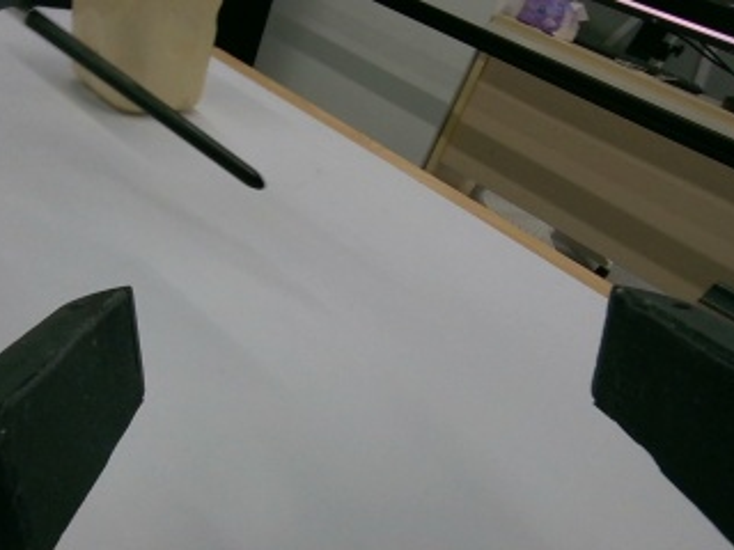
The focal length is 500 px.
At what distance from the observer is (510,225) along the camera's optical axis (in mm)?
530

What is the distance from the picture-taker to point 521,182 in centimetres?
147.6

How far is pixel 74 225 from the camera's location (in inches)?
9.43

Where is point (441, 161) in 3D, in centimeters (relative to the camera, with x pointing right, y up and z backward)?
(22.9, 35.5, -158.2)

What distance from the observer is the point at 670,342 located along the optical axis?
8.3cm

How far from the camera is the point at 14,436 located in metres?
0.06

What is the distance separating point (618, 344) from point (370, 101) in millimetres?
1598

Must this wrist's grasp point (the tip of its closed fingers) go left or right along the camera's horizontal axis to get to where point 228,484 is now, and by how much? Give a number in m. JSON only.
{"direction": "left", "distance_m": 0.046}

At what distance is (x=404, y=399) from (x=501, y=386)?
0.214 feet

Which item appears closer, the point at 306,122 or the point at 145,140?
the point at 145,140

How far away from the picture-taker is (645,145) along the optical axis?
4.251ft

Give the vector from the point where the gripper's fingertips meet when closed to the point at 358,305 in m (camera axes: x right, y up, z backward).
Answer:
(-0.004, -0.009, -0.167)

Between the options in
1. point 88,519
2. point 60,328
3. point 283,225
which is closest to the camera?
point 60,328

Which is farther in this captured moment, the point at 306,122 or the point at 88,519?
the point at 306,122

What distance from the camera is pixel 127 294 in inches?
3.33

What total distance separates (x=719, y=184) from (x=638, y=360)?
140.5cm

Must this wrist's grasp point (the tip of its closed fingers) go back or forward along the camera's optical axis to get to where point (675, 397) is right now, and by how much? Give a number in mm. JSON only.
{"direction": "back", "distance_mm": 30}

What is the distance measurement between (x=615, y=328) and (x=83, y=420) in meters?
0.09

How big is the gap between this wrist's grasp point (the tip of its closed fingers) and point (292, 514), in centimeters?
9.4

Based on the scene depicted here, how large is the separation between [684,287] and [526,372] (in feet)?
4.19

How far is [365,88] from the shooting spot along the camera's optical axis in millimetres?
1580

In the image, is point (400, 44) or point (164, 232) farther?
point (400, 44)

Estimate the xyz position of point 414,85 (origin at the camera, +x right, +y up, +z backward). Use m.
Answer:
(0.138, 0.567, -1.506)

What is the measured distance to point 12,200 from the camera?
9.27 inches

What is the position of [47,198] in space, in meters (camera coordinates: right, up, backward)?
(-0.168, 0.041, -0.247)

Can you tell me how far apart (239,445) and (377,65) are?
1.54 meters

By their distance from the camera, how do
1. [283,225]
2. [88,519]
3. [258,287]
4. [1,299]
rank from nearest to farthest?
1. [88,519]
2. [1,299]
3. [258,287]
4. [283,225]
